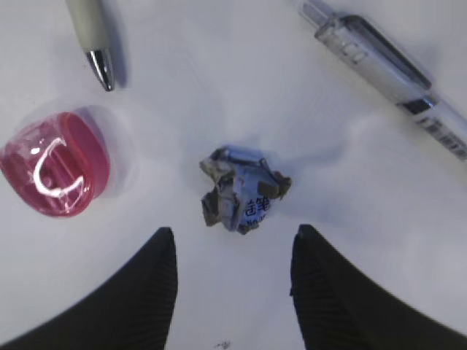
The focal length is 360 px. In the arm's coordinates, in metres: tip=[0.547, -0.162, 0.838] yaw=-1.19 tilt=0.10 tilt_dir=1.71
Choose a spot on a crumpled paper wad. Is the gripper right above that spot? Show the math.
Crumpled paper wad: pixel (242, 189)
Going straight down, the gripper lands at: (235, 207)
Gap right in the image ≈ 0.003 m
Gap up in the image ≈ 0.004 m
Image right, in the arm's axes = (cos(yaw), sin(yaw)) = (cos(-1.19), sin(-1.19)) = (0.372, -0.928)
Image up, in the arm's axes = (-sin(yaw), cos(yaw)) = (0.928, 0.372)
Move = gap right * image right + gap up * image up = 0.003 * (0.372, -0.928) + 0.004 * (0.928, 0.372) = (0.005, -0.001) m
Goal = tip + move = (0.547, -0.162) + (0.005, -0.001) = (0.552, -0.163) m
Length of the move = sqrt(0.005^2 + (-0.001)^2) = 0.005 m
Lined up (within 0.02 m)? 0.005 < 0.02, so yes
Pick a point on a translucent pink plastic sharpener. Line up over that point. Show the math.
Translucent pink plastic sharpener: pixel (55, 171)
Going straight down, the gripper lands at: (235, 207)
Gap right in the image ≈ -0.077 m
Gap up in the image ≈ 0.008 m
Image right, in the arm's axes = (cos(yaw), sin(yaw)) = (cos(-1.19), sin(-1.19)) = (0.372, -0.928)
Image up, in the arm's axes = (-sin(yaw), cos(yaw)) = (0.928, 0.372)
Move = gap right * image right + gap up * image up = -0.077 * (0.372, -0.928) + 0.008 * (0.928, 0.372) = (-0.021, 0.074) m
Goal = tip + move = (0.547, -0.162) + (-0.021, 0.074) = (0.526, -0.088) m
Length of the move = sqrt((-0.021)^2 + 0.074^2) = 0.077 m
Already lined up (within 0.02 m)? 0.077 >= 0.02, so no
